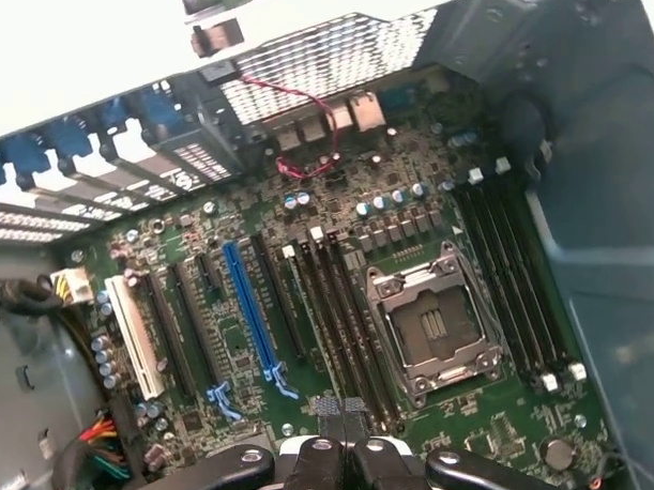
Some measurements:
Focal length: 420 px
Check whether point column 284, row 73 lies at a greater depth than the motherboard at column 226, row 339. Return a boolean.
false

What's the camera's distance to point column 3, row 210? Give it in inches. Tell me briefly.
Point column 3, row 210 lies at roughly 8.0 in from the camera.

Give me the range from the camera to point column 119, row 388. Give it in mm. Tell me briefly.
Looking through the camera, point column 119, row 388 is about 292 mm away.

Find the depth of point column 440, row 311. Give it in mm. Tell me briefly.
The depth of point column 440, row 311 is 295 mm.

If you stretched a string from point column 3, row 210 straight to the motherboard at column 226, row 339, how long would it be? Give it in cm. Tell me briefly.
Between point column 3, row 210 and the motherboard at column 226, row 339, the distance is 15.3 cm.

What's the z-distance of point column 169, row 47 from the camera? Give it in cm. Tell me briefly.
The depth of point column 169, row 47 is 15.0 cm.

